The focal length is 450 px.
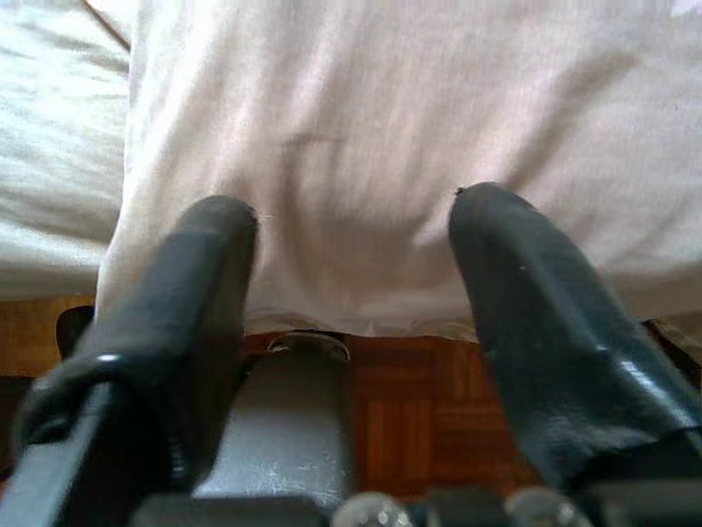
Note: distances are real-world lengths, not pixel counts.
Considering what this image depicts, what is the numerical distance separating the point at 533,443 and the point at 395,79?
0.100m

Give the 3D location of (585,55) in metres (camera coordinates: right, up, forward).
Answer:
(0.068, 0.058, 0.122)

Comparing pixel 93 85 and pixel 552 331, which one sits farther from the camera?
pixel 93 85

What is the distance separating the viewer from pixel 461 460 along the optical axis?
83.2 centimetres

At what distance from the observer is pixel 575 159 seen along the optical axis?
12.9cm

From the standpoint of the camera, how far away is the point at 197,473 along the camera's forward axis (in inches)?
2.67

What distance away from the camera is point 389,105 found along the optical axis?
12.5cm

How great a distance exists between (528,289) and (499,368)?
1.7 centimetres

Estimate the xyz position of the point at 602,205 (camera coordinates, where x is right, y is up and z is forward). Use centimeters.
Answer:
(7.8, 1.7, 13.1)

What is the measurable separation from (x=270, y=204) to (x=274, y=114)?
28 millimetres

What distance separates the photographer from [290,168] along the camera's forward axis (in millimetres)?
135

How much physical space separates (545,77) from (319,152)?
2.72 inches

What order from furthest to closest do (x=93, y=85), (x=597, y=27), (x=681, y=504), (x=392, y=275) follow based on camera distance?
(x=93, y=85) > (x=392, y=275) > (x=597, y=27) > (x=681, y=504)

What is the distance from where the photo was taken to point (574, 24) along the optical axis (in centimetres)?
12.0

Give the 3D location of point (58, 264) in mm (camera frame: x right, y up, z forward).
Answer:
(-156, -2, 236)

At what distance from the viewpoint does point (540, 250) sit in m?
0.068

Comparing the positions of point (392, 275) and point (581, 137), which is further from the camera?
point (392, 275)

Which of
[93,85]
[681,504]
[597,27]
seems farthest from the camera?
[93,85]

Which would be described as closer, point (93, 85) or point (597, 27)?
point (597, 27)

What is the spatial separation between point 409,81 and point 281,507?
0.113 m

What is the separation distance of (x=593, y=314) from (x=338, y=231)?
0.097m

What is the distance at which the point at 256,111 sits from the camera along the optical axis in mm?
132

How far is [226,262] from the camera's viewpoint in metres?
0.071
